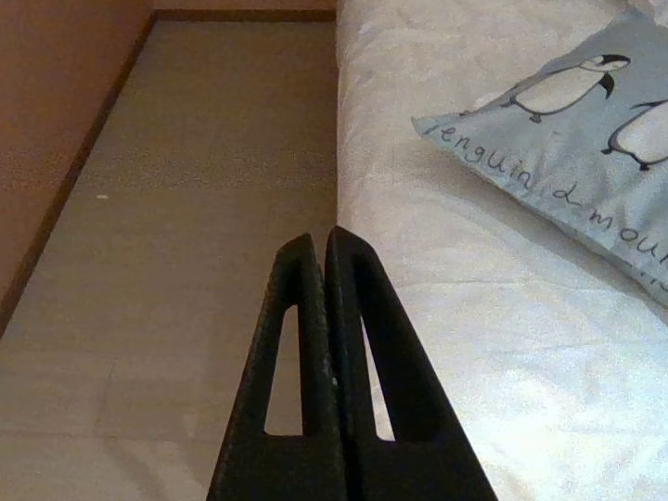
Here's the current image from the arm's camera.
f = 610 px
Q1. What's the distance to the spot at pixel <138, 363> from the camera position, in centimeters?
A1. Looks like 121.5 cm.

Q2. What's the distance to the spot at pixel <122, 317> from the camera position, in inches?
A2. I'd estimate 51.2 in.

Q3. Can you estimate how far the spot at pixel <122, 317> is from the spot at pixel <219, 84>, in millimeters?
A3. They're about 1041 mm apart.

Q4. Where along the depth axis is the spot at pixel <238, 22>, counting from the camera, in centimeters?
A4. Its depth is about 241.4 cm.

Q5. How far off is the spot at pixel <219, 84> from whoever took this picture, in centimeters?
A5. It's about 205.4 cm away.

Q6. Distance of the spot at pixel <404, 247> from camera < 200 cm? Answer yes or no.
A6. Yes.

